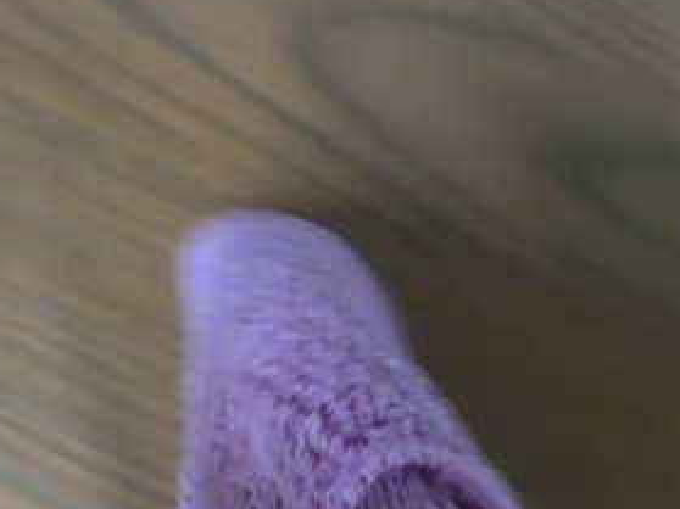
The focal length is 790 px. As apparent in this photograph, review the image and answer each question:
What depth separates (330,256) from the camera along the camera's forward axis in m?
0.252

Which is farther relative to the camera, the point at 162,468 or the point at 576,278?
the point at 576,278

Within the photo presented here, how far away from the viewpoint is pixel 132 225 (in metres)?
0.248

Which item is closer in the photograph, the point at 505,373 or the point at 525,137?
the point at 505,373

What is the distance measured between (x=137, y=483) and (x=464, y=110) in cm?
16.9

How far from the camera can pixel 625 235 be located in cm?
29.0

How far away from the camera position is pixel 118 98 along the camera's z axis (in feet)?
0.848

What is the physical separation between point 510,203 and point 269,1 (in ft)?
0.365

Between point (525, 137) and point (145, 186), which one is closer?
point (145, 186)

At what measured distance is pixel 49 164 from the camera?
0.247m

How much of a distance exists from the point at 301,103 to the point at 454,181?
0.060 metres

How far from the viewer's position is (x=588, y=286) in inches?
11.06

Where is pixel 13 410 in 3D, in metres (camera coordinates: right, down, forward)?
(-0.094, 0.045, 0.226)

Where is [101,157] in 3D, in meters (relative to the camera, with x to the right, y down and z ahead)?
(-0.076, -0.031, 0.252)

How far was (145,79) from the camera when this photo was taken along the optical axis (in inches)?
10.34

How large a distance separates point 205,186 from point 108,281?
44mm

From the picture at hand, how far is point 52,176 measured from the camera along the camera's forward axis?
0.809 feet
